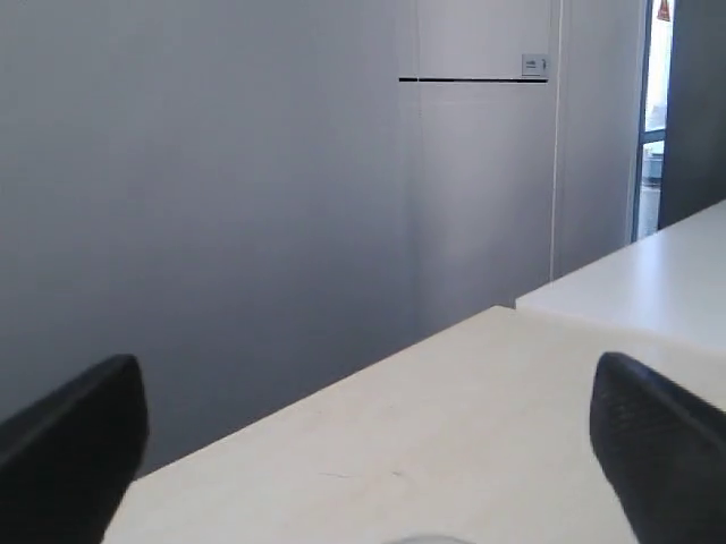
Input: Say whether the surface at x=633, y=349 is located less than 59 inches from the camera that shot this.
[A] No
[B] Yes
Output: B
